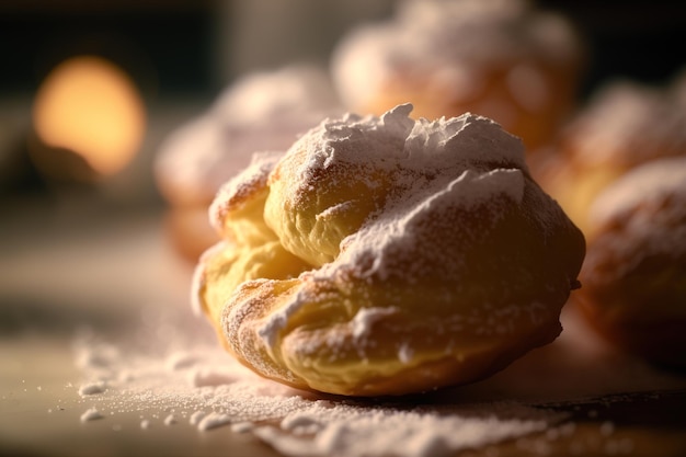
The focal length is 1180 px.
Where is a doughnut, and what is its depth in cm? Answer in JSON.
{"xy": [389, 255], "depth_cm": 21.4}
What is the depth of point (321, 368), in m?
0.21
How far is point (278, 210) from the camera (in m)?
0.23
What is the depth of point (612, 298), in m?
0.26
